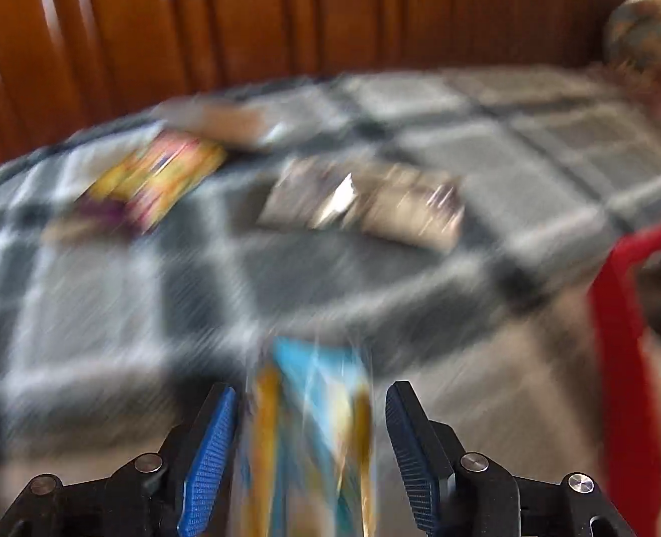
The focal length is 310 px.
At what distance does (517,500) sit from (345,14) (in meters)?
0.465

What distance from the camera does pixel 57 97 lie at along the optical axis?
25.8 centimetres

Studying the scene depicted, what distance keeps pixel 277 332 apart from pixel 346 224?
0.091 metres

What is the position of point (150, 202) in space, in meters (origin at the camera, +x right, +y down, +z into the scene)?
(-0.122, -0.046, 0.204)

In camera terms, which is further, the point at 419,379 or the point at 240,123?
the point at 240,123

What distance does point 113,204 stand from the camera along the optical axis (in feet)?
0.687

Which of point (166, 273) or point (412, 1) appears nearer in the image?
point (166, 273)

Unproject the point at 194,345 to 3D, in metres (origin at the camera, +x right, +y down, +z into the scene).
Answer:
(-0.070, 0.040, 0.161)

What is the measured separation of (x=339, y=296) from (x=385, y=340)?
0.036 metres

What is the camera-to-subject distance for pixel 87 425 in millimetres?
125

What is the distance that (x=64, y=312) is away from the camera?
17.3 centimetres

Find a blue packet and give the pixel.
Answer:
(313, 453)

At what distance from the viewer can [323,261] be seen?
0.655ft

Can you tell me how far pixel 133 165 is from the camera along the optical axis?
0.701 ft

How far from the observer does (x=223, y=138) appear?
0.247 metres

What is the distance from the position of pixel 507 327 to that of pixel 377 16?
406 millimetres

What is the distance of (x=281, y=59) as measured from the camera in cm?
35.1
